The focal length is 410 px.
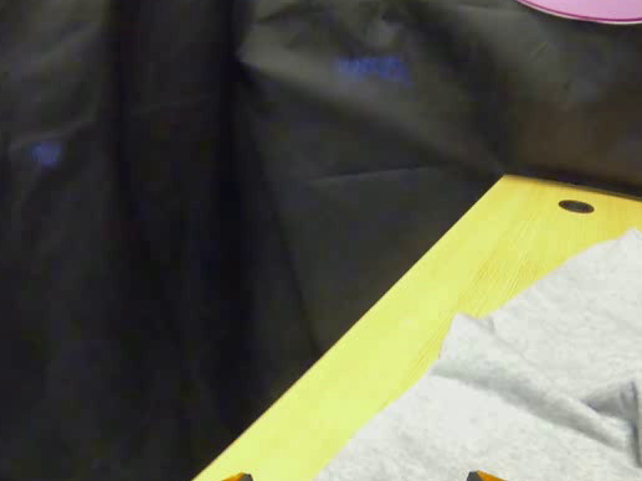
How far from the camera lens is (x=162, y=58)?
429 millimetres

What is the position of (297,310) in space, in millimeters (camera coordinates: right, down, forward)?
(-47, 155, 765)

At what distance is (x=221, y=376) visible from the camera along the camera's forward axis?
59.3 cm

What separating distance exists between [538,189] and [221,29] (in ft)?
1.852

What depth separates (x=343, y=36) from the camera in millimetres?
568

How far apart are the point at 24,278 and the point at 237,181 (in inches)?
14.57

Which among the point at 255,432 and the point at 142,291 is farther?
the point at 142,291

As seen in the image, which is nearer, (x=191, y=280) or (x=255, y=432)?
(x=255, y=432)

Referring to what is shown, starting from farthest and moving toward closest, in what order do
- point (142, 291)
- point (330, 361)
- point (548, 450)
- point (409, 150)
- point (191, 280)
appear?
1. point (409, 150)
2. point (191, 280)
3. point (142, 291)
4. point (330, 361)
5. point (548, 450)

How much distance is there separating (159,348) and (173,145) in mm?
304

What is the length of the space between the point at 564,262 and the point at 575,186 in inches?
12.53

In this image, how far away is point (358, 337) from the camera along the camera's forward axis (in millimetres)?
292

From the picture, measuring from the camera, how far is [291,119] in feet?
2.082

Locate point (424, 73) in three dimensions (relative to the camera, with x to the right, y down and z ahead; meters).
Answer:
(0.155, -0.315, 0.579)

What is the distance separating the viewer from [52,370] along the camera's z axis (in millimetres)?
348

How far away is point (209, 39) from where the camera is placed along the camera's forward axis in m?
0.491

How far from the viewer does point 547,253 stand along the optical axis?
0.372 meters
